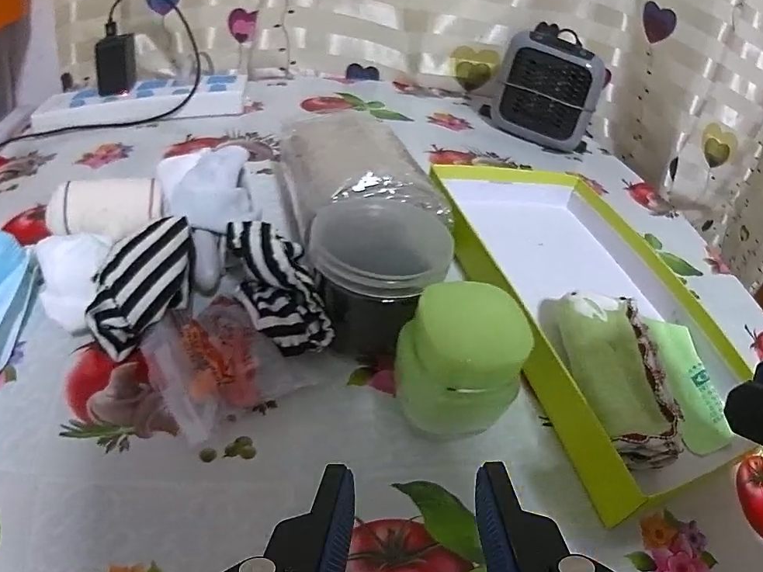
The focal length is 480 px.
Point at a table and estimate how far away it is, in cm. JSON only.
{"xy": [118, 495], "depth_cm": 17.4}
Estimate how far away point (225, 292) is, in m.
0.265
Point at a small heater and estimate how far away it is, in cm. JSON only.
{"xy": [553, 90], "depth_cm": 47.5}
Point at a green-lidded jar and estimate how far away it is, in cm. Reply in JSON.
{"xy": [463, 362], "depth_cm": 18.5}
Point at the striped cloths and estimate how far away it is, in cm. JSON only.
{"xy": [144, 286], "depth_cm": 19.9}
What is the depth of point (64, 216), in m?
0.227
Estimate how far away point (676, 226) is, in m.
0.457
